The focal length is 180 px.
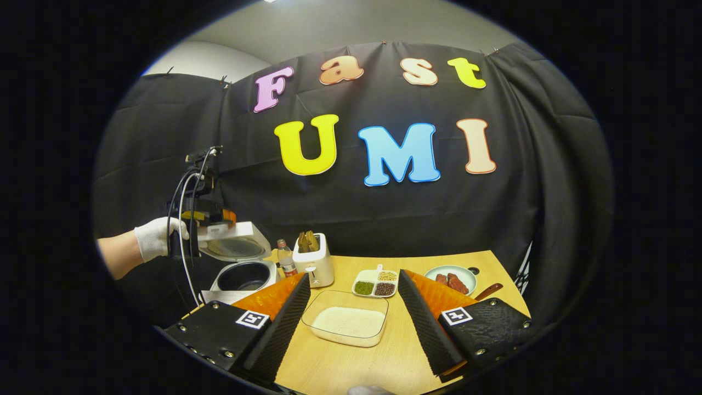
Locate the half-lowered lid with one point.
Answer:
[232, 241]

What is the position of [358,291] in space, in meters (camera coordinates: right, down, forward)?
(0.021, 0.347, 0.530)

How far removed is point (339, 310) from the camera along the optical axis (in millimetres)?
448

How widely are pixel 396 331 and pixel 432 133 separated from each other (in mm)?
850

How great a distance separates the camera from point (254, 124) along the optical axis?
31.16 inches

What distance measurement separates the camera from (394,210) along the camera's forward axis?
0.777m

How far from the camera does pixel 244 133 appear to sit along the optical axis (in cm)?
80.8

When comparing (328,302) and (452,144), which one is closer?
(328,302)

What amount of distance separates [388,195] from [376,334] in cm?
61.6

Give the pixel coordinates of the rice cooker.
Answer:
(243, 276)

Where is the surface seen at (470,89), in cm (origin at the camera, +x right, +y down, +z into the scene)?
(62.0, -66.7, 58.7)

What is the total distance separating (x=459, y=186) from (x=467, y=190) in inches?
1.87

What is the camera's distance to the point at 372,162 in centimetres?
74.8

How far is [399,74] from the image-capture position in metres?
0.643

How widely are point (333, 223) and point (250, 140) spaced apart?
68.6cm

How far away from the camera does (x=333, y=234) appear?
2.773 feet

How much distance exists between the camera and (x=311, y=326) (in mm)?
375

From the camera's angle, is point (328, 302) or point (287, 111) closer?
point (328, 302)

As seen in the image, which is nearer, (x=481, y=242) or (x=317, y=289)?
(x=317, y=289)
